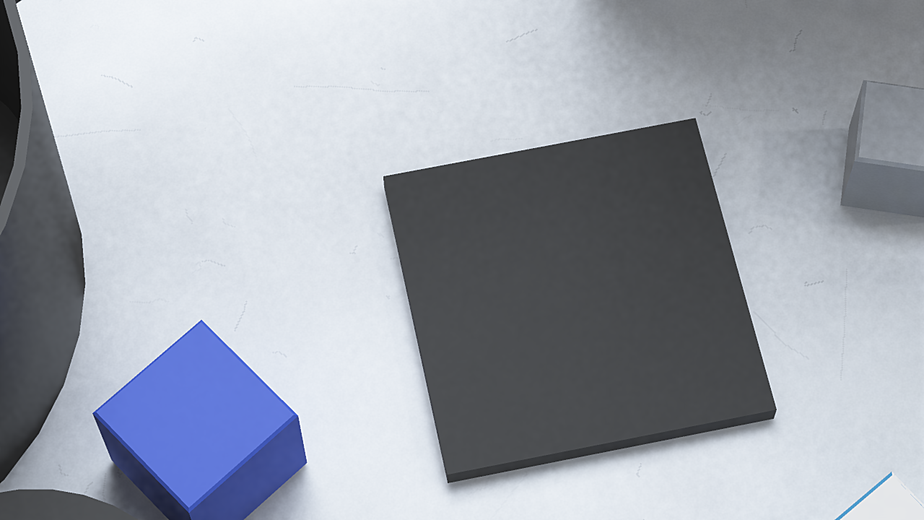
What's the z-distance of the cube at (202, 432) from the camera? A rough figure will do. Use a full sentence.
In this image, the depth of the cube at (202, 432) is roughly 68 centimetres.
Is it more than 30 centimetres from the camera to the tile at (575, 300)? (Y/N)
Y
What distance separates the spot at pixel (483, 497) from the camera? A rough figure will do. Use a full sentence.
The distance between the lens and the spot at pixel (483, 497) is 71 centimetres.
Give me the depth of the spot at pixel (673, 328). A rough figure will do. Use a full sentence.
By my estimate, the spot at pixel (673, 328) is 72 centimetres from the camera.
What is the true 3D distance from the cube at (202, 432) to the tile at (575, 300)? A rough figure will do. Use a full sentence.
The distance from the cube at (202, 432) to the tile at (575, 300) is 12 centimetres.
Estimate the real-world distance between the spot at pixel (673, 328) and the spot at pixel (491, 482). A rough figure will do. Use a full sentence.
The segment joining the spot at pixel (673, 328) and the spot at pixel (491, 482) has a length of 7 centimetres.
